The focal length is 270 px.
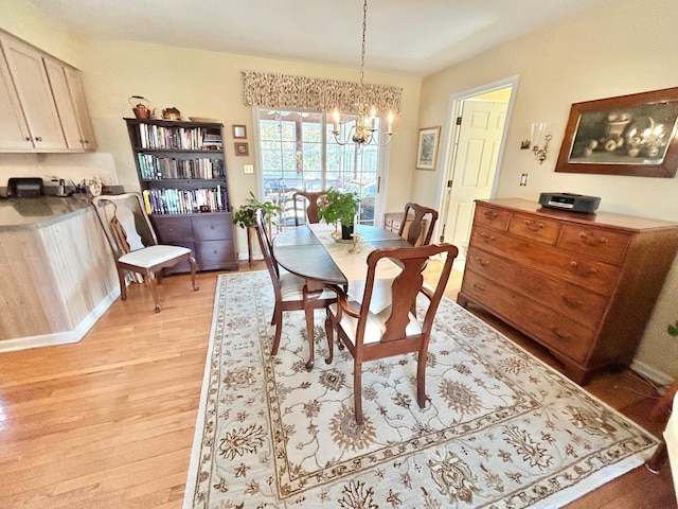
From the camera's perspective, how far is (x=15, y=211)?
210cm

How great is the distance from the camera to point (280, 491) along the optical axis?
1.16 meters

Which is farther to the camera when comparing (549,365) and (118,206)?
(118,206)

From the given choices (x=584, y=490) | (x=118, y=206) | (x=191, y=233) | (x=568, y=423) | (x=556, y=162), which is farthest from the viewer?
(x=191, y=233)

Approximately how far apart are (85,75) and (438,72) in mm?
4052

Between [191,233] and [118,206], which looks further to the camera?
[191,233]

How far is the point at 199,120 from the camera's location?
308cm

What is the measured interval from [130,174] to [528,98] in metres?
4.24

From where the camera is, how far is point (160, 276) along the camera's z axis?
3168 mm

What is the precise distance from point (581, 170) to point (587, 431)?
1822 mm

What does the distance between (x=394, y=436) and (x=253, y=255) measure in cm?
302

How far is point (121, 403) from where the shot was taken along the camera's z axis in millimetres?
1587

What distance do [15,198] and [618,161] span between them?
16.2 feet

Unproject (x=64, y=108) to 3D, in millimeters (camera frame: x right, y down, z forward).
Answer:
(-2590, -1372, 2561)

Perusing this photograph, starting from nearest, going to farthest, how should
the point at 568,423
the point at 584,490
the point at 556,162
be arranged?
the point at 584,490, the point at 568,423, the point at 556,162

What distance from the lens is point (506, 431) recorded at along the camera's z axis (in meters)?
1.45

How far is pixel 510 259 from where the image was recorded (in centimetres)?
215

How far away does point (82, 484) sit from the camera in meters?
1.19

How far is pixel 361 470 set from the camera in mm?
1251

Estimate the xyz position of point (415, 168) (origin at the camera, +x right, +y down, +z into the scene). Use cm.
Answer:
(118, -133, 418)

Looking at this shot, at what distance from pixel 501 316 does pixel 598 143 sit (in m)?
1.47

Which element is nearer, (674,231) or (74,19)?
(674,231)

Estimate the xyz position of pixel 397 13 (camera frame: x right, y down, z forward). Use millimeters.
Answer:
(471, -1931, 2178)
